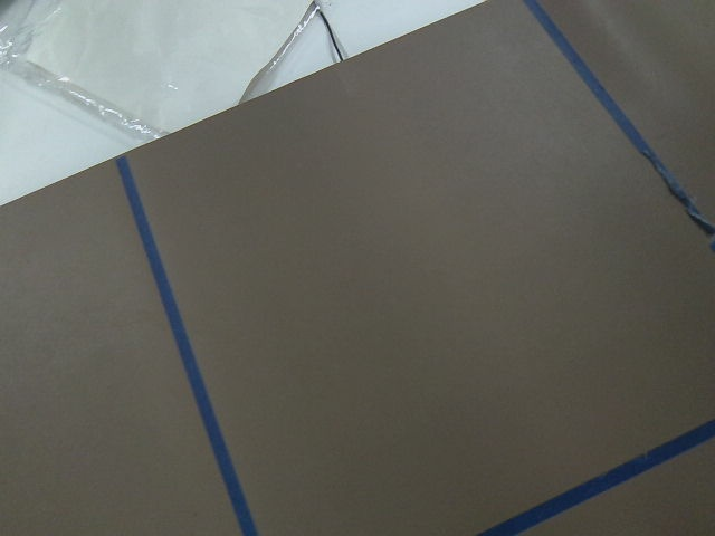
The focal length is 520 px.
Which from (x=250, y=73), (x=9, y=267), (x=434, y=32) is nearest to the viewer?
(x=9, y=267)

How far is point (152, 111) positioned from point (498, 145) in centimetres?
38.9

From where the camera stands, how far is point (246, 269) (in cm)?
41.9

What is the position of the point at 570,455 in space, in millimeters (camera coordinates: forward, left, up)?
(357, -146, -127)

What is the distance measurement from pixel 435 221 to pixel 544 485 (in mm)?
207

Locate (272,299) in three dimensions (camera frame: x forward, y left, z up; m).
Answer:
(0.409, 0.068, -0.023)

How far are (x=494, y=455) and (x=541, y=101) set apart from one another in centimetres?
29.2

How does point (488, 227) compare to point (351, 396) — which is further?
point (488, 227)

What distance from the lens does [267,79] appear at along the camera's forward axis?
23.40 inches

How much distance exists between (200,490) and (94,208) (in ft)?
0.826

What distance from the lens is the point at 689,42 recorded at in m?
0.450

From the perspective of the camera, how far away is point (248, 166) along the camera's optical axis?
0.447 m

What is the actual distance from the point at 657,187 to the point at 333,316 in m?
0.276

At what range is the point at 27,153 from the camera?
585 millimetres

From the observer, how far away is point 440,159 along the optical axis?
0.435m

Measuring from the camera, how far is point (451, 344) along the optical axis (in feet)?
1.269

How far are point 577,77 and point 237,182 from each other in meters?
0.306

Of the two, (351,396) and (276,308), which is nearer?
(351,396)

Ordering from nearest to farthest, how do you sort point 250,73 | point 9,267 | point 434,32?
1. point 9,267
2. point 434,32
3. point 250,73

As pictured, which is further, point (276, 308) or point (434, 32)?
point (434, 32)

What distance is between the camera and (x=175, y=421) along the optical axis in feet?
1.266

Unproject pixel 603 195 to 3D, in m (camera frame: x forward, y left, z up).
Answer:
(0.413, -0.195, 0.060)

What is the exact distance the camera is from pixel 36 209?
17.74 inches
